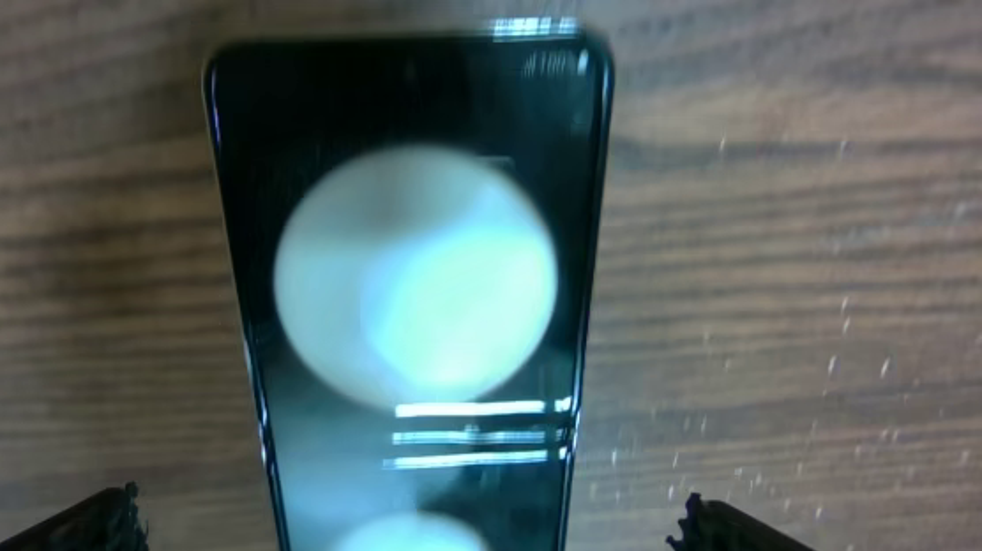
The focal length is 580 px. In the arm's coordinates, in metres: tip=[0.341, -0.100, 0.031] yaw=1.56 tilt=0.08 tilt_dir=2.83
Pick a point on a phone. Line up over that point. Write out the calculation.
Phone: pixel (419, 302)
Spot straight below the gripper: (410, 410)
Error right in the image ≈ 0.002 m
Error up in the image ≈ 0.026 m
Image right, in the arm's axes = (cos(yaw), sin(yaw)) = (cos(1.56), sin(1.56)) = (0.011, 1.000)
Image up, in the arm's axes = (-sin(yaw), cos(yaw)) = (-1.000, 0.011)
Move = error right * image right + error up * image up = 0.002 * (0.011, 1.000) + 0.026 * (-1.000, 0.011) = (-0.026, 0.002) m
Target = tip + move = (0.341, -0.100) + (-0.026, 0.002) = (0.315, -0.098) m
Distance to move = sqrt((-0.026)^2 + 0.002^2) = 0.026 m
Lined up before the move (within 0.02 m)? 0.026 >= 0.02, so no
